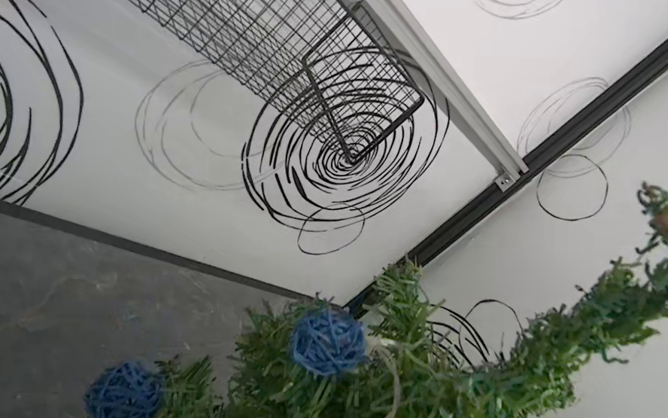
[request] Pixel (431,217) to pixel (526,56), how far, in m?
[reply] 0.33 m.
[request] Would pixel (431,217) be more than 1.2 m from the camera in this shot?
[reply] No.
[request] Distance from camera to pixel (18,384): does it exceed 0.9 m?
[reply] No.
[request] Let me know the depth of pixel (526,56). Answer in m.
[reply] 0.71 m.
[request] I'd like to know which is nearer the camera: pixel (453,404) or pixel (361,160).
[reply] Pixel (453,404).
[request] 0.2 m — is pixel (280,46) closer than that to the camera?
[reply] No.
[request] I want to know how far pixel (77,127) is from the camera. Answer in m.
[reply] 0.55 m.
